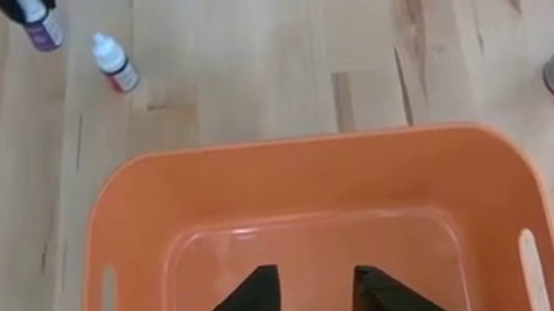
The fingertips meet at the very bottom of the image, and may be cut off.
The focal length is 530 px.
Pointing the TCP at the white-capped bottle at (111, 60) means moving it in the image up.
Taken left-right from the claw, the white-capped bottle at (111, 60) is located 0.111 m to the left.
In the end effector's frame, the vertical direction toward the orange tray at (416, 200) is down.
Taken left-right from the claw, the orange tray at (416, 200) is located 0.069 m to the right.
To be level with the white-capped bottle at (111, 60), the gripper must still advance 0.234 m.
